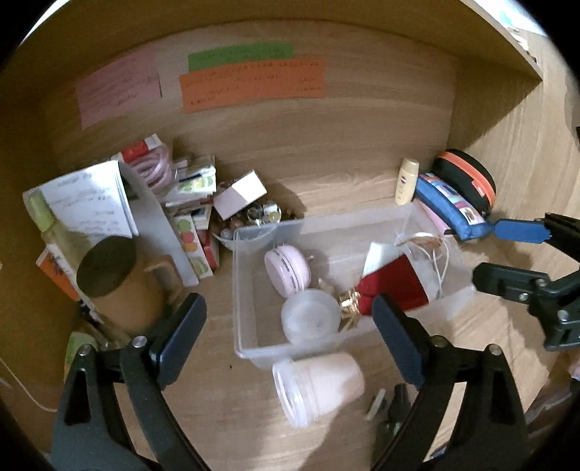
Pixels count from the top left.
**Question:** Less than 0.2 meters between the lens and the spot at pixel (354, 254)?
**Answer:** no

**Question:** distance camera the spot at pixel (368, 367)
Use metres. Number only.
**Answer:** 0.201

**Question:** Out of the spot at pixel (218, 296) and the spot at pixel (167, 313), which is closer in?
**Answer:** spot at pixel (167, 313)

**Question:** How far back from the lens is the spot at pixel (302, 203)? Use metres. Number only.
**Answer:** 0.408

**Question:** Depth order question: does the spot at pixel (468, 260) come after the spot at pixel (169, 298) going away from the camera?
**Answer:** yes

